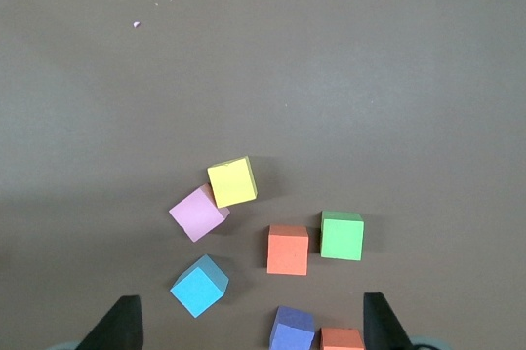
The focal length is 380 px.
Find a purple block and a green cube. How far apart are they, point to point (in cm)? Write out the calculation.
Purple block: at (196, 213), depth ≈ 56.1 cm
Green cube: at (342, 227), depth ≈ 56.4 cm
Offset across the image ≈ 21.7 cm
Depth offset = 56.4 - 56.1 = 0.3 cm
Straight-line distance = sqrt(offset across the image^2 + depth offset^2) = sqrt(21.7^2 + 0.3^2) = 21.7 cm
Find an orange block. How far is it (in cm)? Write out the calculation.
Pixel: (288, 242)
Edges: (287, 274), (289, 225)
Size in the image = sqrt((289 - 287)^2 + (274 - 225)^2) = 49 px
Actual size ≈ 7.5 cm
Depth = focal length * actual size / size in the image = 380 * 7.5 / 49 = 58.2 cm
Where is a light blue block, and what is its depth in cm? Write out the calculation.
Pixel: (201, 286)
Edges: (182, 303), (219, 269)
Size in the image = sqrt((219 - 182)^2 + (303 - 269)^2) = 50 px
Actual size ≈ 7.6 cm
Depth = focal length * actual size / size in the image = 380 * 7.6 / 50 = 57.8 cm
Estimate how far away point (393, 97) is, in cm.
60.1
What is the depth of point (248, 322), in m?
0.637
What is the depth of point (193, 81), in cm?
60.4
